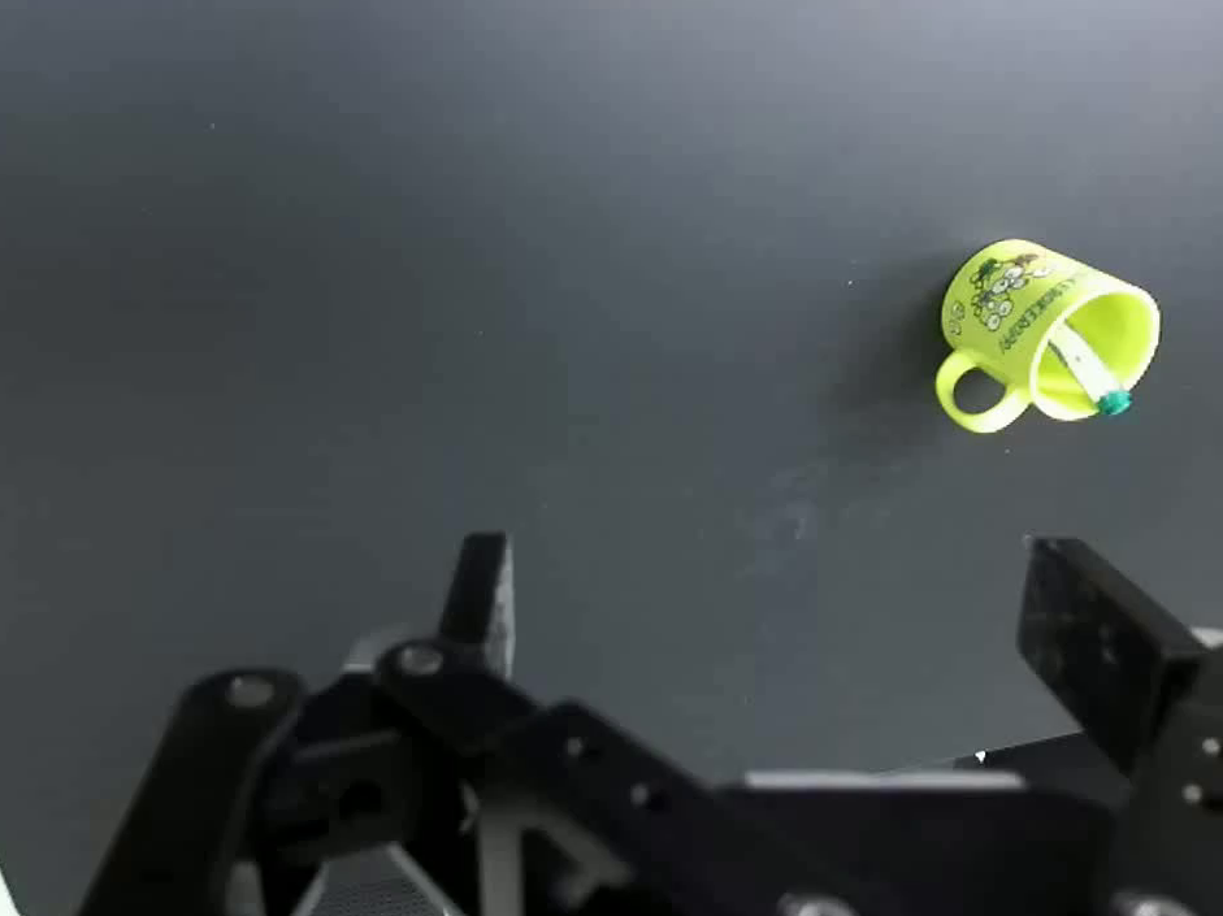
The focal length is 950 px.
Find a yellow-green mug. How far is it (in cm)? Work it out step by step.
Pixel: (1024, 291)
Edges: (1010, 421), (1075, 260)
Size in the image = sqrt((1075 - 1010)^2 + (421 - 260)^2) = 174 px
True size: about 10.3 cm
Depth = focal length * true size / size in the image = 950 * 10.3 / 174 = 56.2 cm
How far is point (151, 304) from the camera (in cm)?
49.6
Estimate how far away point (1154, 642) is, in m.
0.125
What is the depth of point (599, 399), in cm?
60.0
